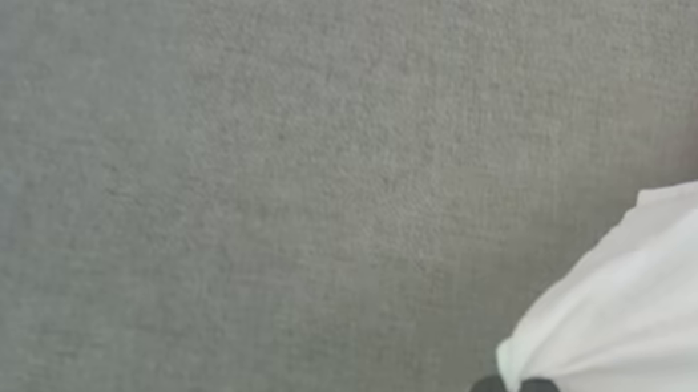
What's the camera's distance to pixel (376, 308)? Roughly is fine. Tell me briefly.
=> Roughly 19 centimeters.
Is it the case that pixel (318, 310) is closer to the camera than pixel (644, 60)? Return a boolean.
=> True
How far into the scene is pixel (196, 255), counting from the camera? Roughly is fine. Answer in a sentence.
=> The depth is 20 centimeters.
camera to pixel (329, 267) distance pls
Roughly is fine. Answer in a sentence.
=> The camera is 20 centimeters from pixel (329, 267).
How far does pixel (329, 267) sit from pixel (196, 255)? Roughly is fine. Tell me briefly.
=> Approximately 4 centimeters.
